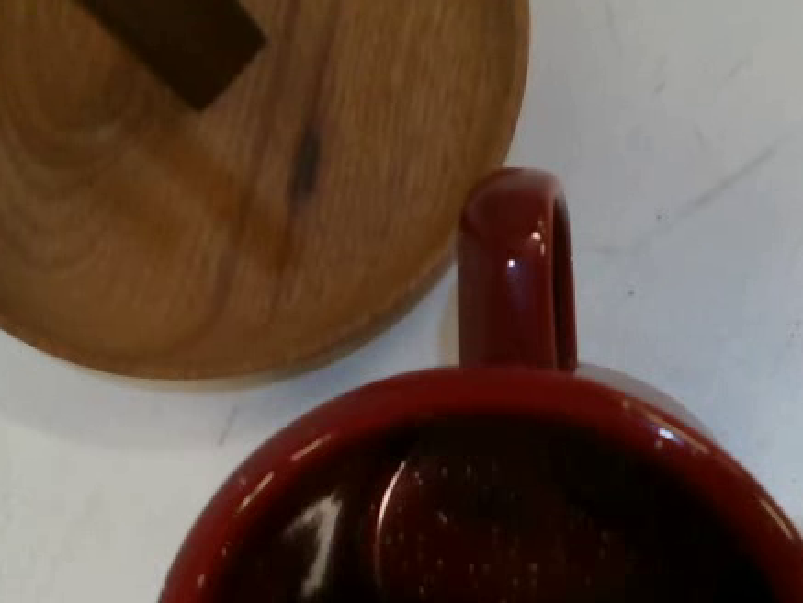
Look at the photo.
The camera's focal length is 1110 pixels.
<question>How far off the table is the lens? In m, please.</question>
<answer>approx. 0.252 m</answer>
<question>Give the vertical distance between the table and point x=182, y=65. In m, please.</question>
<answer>approx. 0.022 m</answer>
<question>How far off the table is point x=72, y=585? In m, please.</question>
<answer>approx. 0.000 m</answer>
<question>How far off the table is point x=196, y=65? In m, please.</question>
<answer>approx. 0.019 m</answer>
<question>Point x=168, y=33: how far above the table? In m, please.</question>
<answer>approx. 0.032 m</answer>
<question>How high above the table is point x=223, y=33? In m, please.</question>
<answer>approx. 0.019 m</answer>
